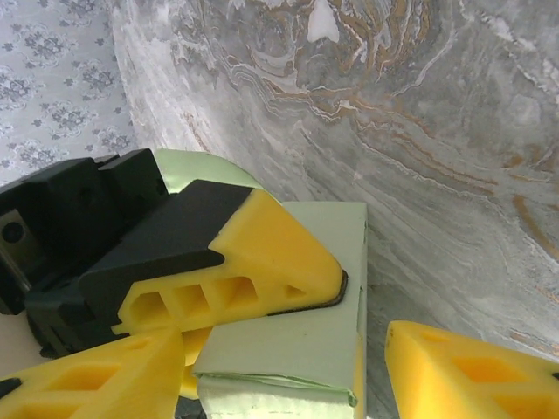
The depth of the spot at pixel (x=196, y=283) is 9 centimetres.
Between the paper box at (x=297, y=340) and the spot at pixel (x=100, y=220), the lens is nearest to the paper box at (x=297, y=340).
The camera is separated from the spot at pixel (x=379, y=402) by 20 centimetres.
